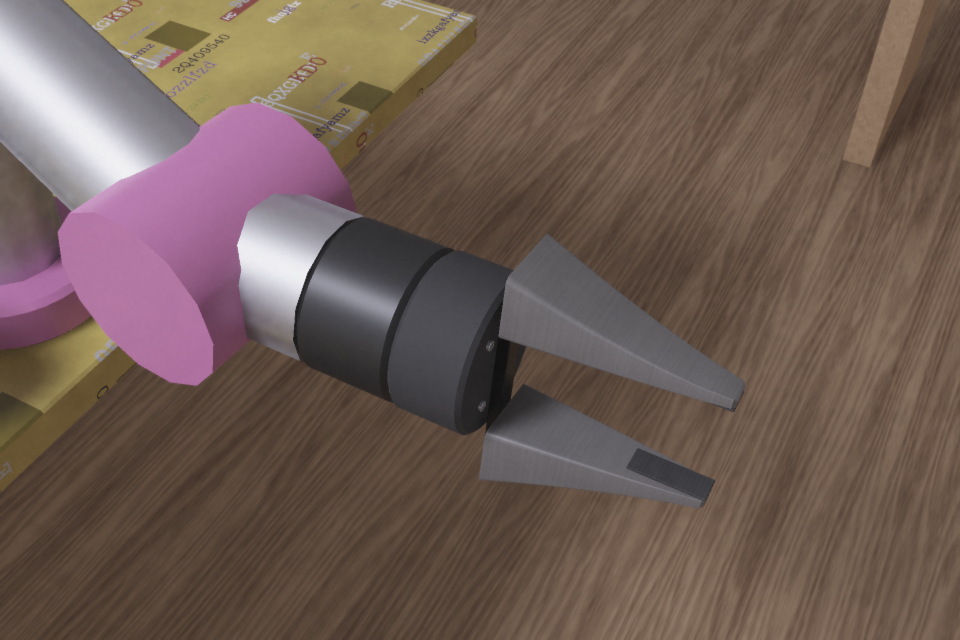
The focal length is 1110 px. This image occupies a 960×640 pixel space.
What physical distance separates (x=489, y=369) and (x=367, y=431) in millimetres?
1180

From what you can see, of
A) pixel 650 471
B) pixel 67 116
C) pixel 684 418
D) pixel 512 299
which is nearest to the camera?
pixel 512 299

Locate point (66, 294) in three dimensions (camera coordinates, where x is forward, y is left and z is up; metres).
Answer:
(0.700, 0.261, 0.016)

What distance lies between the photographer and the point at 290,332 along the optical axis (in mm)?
480

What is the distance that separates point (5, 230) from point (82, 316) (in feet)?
0.25

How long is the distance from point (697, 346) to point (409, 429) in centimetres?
48.6

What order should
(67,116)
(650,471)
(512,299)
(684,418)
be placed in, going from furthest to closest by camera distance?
(684,418)
(67,116)
(650,471)
(512,299)

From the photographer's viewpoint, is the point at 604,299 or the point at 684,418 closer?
the point at 604,299

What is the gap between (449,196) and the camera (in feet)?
6.69

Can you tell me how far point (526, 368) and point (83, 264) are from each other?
1.26 meters

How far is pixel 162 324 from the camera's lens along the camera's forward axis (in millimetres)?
494

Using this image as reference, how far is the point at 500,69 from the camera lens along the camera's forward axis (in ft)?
7.73

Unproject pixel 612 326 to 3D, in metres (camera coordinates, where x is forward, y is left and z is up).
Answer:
(0.435, -0.052, -0.003)

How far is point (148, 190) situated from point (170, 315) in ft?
0.18

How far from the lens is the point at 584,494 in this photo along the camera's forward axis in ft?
5.11

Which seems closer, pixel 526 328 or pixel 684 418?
pixel 526 328

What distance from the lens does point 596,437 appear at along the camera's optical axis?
1.589 ft

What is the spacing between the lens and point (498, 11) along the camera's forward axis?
2536 millimetres

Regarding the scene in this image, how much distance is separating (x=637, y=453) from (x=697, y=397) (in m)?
0.06

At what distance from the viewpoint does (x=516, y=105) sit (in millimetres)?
2260

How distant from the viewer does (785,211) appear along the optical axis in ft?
6.65

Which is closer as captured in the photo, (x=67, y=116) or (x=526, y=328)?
(x=526, y=328)

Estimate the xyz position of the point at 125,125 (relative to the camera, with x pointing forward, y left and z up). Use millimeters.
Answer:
(506, 162, 89)
